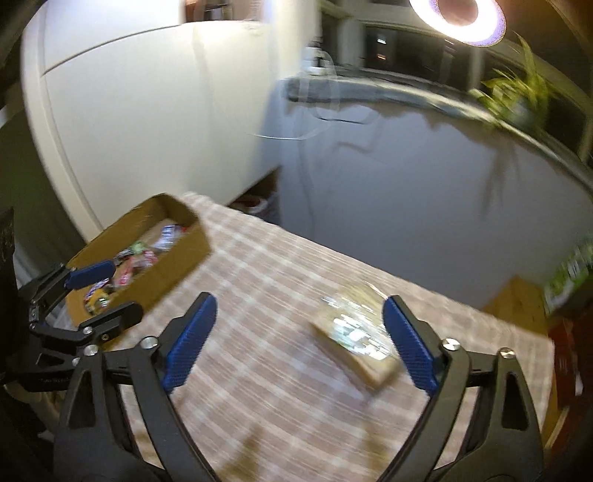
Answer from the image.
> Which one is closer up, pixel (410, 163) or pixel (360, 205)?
That's pixel (410, 163).
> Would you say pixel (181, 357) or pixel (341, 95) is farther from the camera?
pixel (341, 95)
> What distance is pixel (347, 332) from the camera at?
About 220 mm from the camera.
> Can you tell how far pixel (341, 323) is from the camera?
Estimated at 228 mm.
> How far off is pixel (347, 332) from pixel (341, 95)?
My estimate is 590 mm.
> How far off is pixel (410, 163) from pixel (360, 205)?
Roughly 236 mm.
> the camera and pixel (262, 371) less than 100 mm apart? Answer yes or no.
No.
